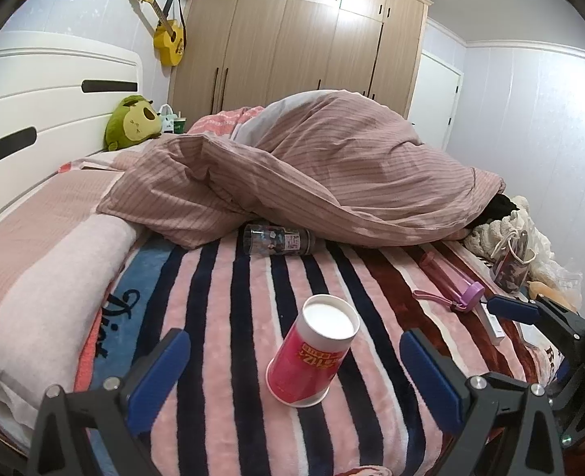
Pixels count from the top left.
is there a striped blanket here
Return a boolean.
True
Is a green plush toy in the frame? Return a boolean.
True
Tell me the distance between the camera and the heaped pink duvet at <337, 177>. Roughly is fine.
22 in
